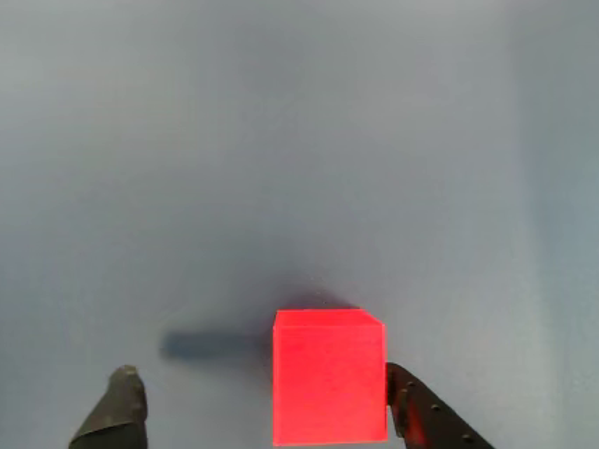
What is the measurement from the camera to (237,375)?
0.142m

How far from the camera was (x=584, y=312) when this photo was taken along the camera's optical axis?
14.4 cm

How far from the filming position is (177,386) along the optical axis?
0.462 ft

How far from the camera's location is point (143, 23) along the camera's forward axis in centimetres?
15.4

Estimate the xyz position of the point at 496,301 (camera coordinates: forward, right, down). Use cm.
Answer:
(14.4, 8.5, 3.4)

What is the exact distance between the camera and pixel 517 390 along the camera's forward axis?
0.461ft

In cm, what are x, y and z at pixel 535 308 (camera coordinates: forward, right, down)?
(14.4, 10.3, 3.7)

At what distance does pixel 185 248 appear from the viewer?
0.479 ft

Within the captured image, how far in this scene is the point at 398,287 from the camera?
0.473 ft

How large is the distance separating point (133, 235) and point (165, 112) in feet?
0.176

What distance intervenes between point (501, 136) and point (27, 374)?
0.222 m

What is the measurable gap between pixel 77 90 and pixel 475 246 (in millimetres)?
182

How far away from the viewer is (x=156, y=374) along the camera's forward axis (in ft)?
0.461

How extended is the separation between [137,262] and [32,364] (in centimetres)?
5.7

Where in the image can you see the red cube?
[326, 375]
